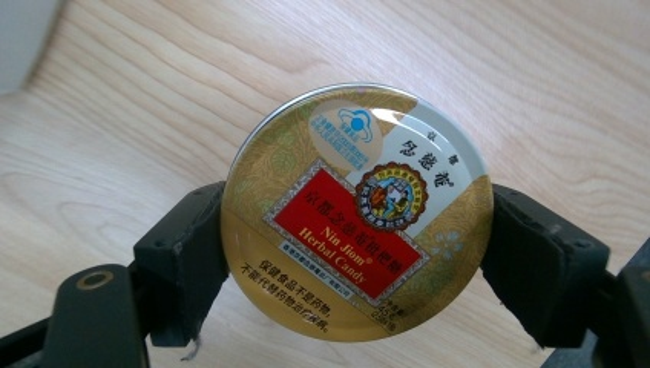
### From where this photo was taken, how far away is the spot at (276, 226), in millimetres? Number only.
72

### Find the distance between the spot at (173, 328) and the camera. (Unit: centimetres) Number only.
6.7

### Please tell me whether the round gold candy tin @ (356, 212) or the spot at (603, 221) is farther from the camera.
spot at (603, 221)

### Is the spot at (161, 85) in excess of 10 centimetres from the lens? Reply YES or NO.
YES

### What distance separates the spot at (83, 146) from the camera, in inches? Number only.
6.2

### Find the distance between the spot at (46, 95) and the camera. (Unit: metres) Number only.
0.153

